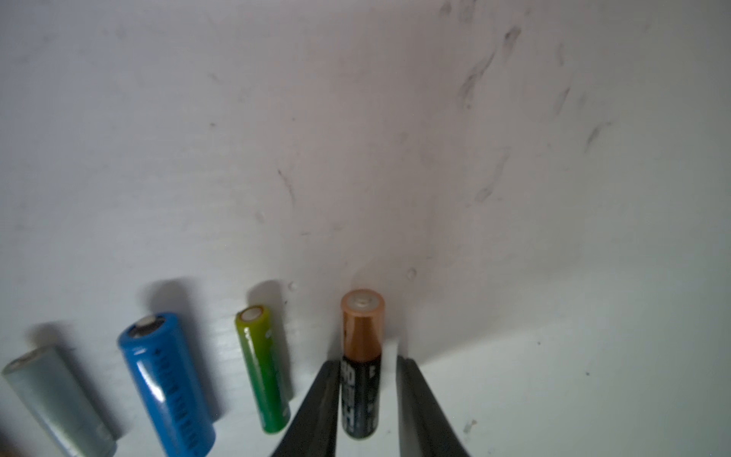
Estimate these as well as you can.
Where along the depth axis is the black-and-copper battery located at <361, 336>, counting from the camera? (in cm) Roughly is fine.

7 cm

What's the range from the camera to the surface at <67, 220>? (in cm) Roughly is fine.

7 cm

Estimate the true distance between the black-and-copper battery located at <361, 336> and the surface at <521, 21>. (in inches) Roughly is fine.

4 in

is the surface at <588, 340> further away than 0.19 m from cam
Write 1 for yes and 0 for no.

0

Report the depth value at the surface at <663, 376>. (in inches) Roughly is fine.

5 in

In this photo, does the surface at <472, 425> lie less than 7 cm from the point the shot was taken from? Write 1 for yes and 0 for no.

0

